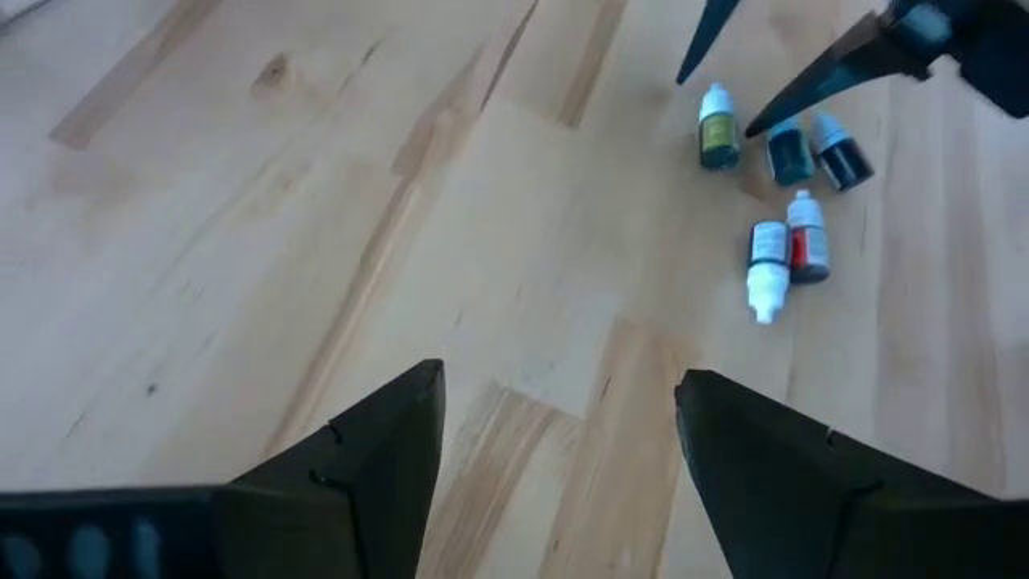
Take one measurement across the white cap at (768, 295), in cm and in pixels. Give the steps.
Physical span ~ 2.7 cm
Opposite edges: (768, 264), (768, 324)
Apparent span = 324 - 264 = 60 px
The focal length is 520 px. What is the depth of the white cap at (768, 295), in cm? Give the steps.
Depth = focal length * physical span / apparent span = 520 * 2.7 / 60 = 23.4 cm
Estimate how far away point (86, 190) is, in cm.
18.0
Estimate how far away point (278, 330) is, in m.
0.182
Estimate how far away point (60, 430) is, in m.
0.155
